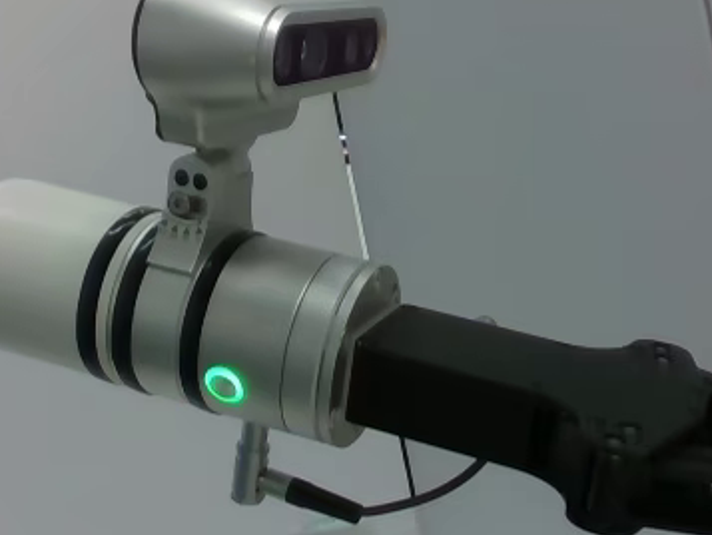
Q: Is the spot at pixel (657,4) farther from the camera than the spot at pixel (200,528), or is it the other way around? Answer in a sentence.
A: Out of the spot at pixel (657,4) and the spot at pixel (200,528), the one further from the camera is the spot at pixel (200,528).
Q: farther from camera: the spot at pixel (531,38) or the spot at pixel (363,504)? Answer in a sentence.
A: Ranking the spot at pixel (531,38) and the spot at pixel (363,504) by depth, the farther comes out as the spot at pixel (363,504).
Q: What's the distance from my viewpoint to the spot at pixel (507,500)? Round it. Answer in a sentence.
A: The camera is separated from the spot at pixel (507,500) by 90 cm.
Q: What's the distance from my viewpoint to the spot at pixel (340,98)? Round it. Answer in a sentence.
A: The estimated depth of the spot at pixel (340,98) from the camera is 103 cm.
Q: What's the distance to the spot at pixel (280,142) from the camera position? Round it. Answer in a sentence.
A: From the lens, the spot at pixel (280,142) is about 101 cm away.
